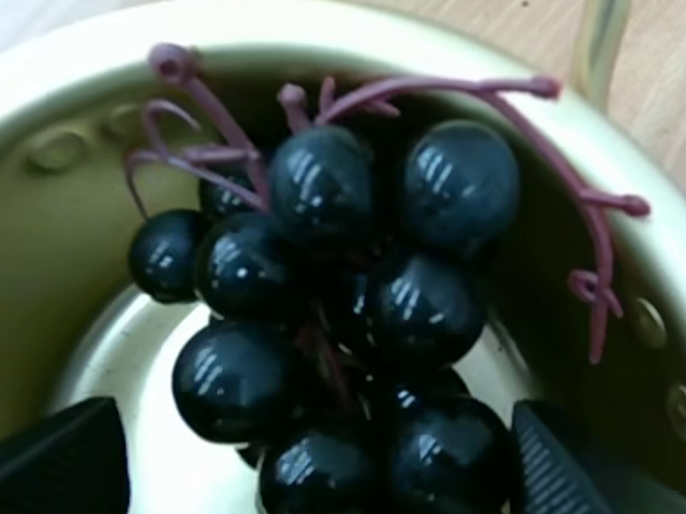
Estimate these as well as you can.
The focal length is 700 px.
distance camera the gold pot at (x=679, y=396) That's 10.8 cm.
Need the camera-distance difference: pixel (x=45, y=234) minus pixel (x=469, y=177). By about 4.1 cm.
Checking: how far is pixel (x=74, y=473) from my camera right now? It's roughly 10.4 cm from the lens.
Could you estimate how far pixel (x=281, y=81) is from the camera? Around 12.0 cm.
